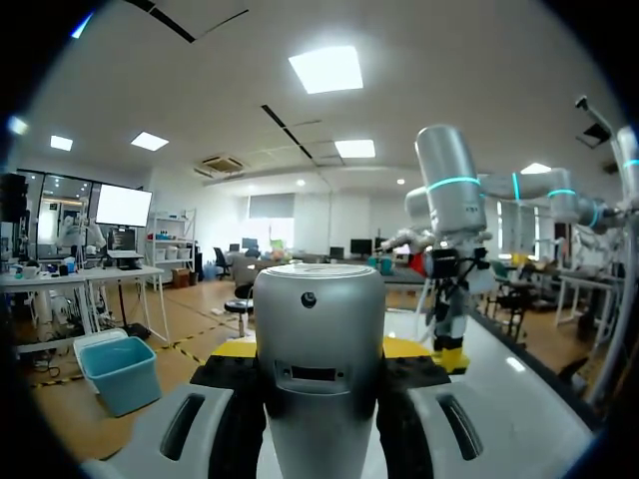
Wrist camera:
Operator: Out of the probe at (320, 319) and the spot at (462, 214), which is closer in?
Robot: the probe at (320, 319)
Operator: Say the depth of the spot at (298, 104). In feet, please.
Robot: approx. 6.8 ft
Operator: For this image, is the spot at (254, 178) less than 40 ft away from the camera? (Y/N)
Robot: Y
